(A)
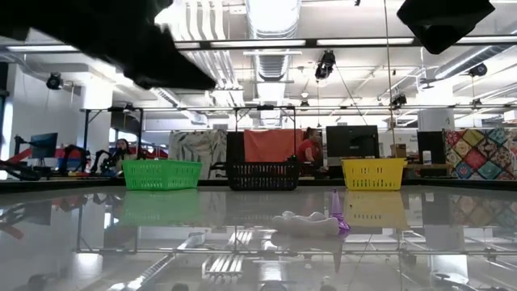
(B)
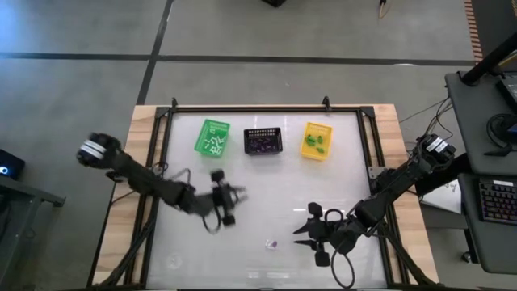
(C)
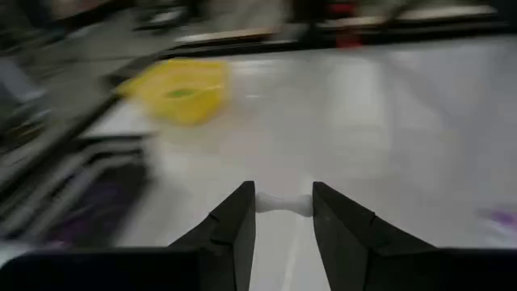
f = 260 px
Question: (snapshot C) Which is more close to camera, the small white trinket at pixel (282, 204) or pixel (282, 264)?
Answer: Pixel (282, 264) is the nearer one.

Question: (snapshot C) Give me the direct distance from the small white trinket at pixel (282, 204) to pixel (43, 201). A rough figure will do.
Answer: It comes to 11 in.

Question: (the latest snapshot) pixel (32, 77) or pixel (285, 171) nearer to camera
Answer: Going with pixel (285, 171).

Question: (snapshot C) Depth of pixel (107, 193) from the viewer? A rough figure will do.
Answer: 13 in.

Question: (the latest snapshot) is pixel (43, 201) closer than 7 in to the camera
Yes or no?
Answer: no

